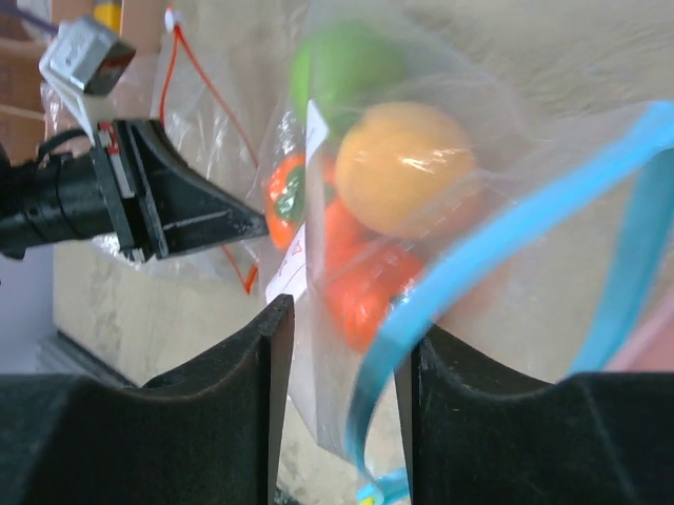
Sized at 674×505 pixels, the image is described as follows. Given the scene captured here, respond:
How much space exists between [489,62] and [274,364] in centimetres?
24.5

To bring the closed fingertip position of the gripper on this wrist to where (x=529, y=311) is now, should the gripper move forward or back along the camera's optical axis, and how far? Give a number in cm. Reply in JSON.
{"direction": "forward", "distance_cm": 10.8}

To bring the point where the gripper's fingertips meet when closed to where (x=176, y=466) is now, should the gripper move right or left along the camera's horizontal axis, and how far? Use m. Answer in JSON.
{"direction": "left", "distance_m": 0.021}

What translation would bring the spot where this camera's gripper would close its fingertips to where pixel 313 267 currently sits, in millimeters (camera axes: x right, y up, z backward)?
(-17, 10, -96)

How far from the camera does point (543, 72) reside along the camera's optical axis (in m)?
0.245

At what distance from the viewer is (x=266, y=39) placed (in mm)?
379

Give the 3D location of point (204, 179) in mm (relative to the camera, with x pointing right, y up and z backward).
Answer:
(-106, 60, -314)

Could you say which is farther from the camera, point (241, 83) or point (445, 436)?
point (241, 83)

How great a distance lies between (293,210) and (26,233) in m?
0.187

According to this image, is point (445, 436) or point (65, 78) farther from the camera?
point (65, 78)

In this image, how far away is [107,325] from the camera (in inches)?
23.83

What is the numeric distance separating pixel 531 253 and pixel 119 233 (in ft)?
0.888

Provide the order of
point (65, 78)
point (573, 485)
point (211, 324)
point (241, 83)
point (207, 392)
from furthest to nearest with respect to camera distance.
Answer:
point (211, 324), point (241, 83), point (65, 78), point (207, 392), point (573, 485)

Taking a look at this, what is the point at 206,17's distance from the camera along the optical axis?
1.404 feet

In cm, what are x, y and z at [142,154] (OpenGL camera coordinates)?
(-13.8, 7.1, -28.2)

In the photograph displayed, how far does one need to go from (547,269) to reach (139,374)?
0.518 metres

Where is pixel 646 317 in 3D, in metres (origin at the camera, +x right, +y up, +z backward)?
(0.164, -0.032, -0.222)

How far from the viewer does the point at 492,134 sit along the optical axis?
10.40 inches

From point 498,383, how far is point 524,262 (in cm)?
20.7

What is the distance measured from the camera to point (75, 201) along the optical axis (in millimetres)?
280

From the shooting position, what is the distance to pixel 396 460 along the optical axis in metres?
0.323

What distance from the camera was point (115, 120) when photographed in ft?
0.864

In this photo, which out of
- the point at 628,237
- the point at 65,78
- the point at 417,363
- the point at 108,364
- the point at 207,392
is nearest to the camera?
the point at 207,392

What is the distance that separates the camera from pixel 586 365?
238 millimetres

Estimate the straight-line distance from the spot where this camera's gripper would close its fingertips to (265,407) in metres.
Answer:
0.058

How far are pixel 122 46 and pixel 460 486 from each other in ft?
1.029
